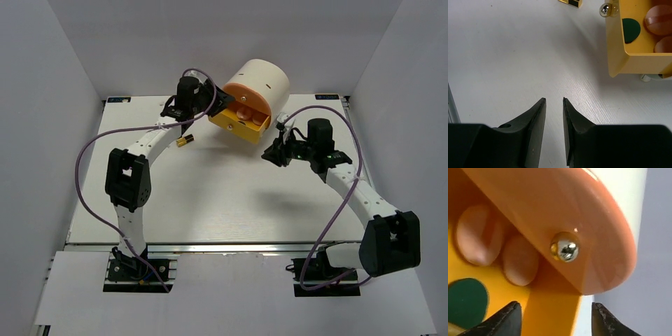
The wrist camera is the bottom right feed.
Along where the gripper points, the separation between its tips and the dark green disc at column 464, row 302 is 5 cm.
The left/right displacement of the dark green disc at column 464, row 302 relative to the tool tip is 9 cm to the left.
